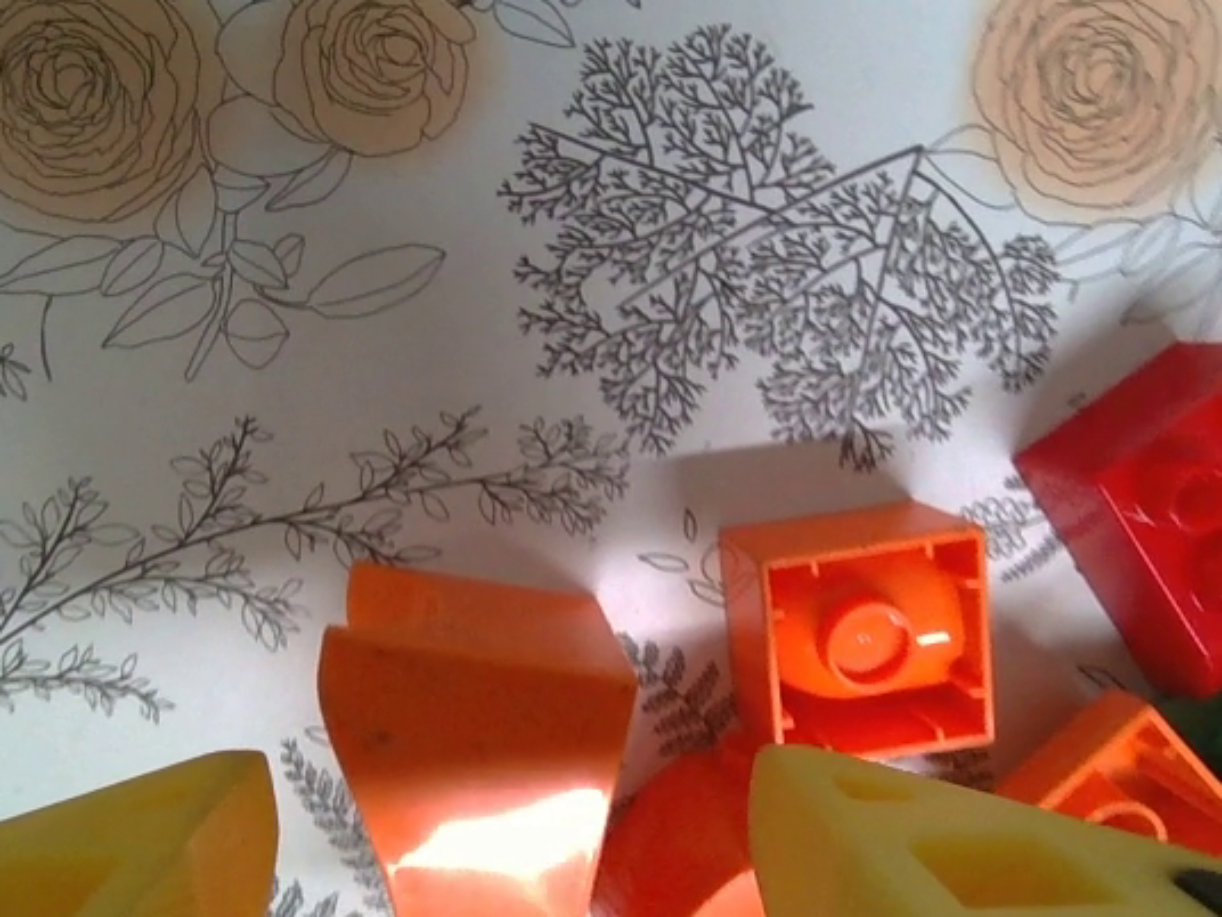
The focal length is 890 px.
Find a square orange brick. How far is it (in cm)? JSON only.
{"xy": [860, 621], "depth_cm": 12.3}
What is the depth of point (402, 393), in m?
0.131
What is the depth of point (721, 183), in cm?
12.8
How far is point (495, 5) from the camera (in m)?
0.123
